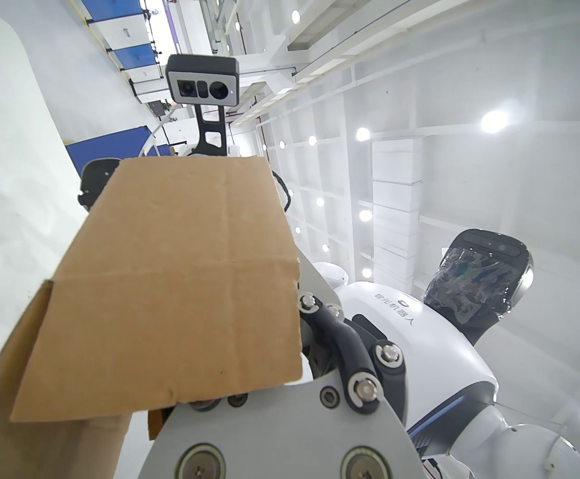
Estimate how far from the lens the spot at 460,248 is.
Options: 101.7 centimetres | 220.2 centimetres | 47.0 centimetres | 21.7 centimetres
47.0 centimetres
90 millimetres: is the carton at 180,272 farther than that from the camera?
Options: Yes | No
No
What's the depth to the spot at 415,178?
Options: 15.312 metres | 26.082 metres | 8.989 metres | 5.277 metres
5.277 metres
